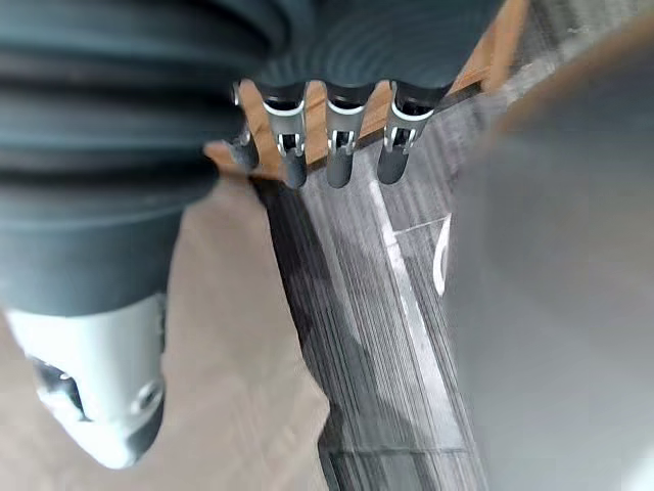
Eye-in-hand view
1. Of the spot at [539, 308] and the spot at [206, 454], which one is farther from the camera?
the spot at [206, 454]
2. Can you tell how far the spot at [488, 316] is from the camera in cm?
13.5 cm
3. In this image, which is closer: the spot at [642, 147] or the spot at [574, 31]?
the spot at [642, 147]
